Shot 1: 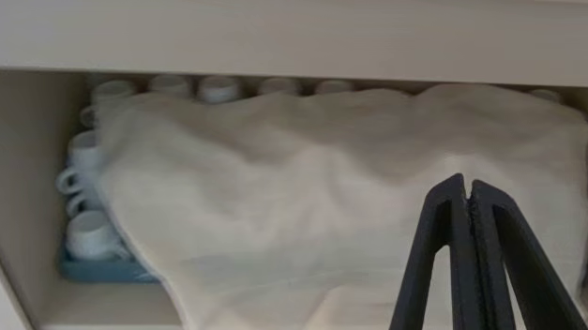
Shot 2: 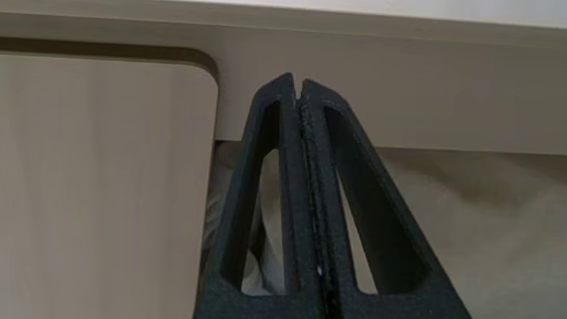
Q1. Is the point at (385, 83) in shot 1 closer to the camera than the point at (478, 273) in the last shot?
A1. no

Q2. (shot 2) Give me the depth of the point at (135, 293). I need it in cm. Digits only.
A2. 50.3

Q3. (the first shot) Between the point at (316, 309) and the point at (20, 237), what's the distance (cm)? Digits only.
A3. 39.5

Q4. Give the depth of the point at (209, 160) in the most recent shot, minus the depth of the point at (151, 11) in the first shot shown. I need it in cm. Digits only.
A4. -21.2

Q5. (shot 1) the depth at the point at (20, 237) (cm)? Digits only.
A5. 87.1

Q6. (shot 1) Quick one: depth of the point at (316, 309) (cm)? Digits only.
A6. 87.3

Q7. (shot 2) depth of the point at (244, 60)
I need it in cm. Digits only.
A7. 36.9

